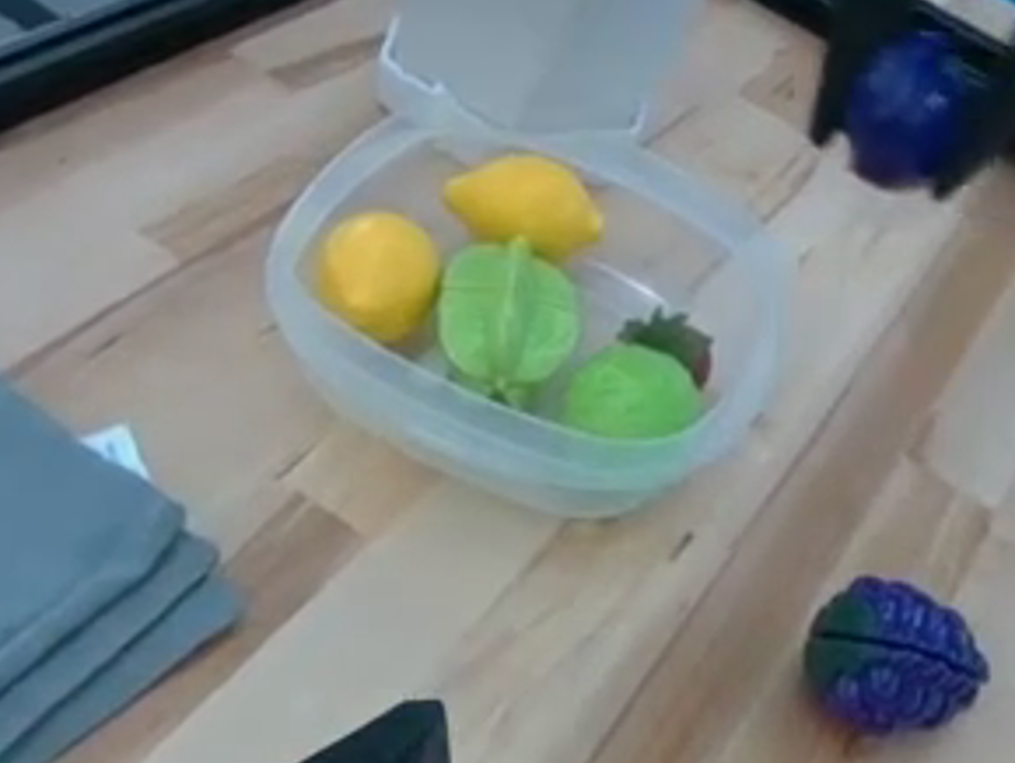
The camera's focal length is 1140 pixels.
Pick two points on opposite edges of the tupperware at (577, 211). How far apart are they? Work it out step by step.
Actual size ≈ 17.8 cm
Edge pixels: (288, 211), (747, 211)
Size in pixels = 747 - 288 = 459 px
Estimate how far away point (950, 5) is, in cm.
75.9
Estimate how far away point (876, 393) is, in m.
0.49
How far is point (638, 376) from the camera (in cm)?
38.2
